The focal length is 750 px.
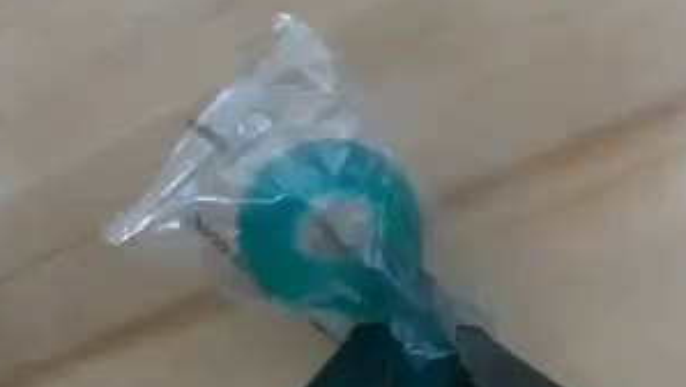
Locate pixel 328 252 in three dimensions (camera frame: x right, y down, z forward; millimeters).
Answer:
(-2, 8, 105)

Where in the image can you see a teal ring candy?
[328, 231]

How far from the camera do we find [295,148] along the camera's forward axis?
0.113 meters

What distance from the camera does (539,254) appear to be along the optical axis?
0.108 metres

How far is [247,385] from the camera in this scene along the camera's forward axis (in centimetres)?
12.3

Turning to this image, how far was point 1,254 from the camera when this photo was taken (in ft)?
0.450

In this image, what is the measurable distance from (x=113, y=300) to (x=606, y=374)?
8.2 cm

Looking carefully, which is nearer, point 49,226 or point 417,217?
point 417,217

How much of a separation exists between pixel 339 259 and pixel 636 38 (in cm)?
5.1

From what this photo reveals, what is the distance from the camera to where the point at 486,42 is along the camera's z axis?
10.9 cm

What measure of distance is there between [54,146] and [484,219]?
0.251 ft

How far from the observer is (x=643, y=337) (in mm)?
103

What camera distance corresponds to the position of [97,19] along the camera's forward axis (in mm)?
129

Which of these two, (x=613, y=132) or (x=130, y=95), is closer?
(x=613, y=132)

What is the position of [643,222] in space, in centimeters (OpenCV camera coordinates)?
(4.2, 0.4, 10.3)

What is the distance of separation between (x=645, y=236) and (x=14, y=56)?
110 millimetres

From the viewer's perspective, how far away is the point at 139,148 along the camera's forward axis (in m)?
0.128
